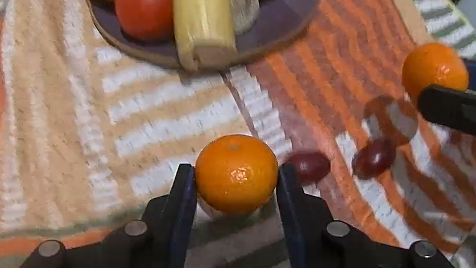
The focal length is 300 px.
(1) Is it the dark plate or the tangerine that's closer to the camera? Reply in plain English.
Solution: The nearer to the camera, of the dark plate and the tangerine, is the tangerine.
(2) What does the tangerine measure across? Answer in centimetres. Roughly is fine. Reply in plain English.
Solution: Side to side, the width of the tangerine is about 3 centimeters.
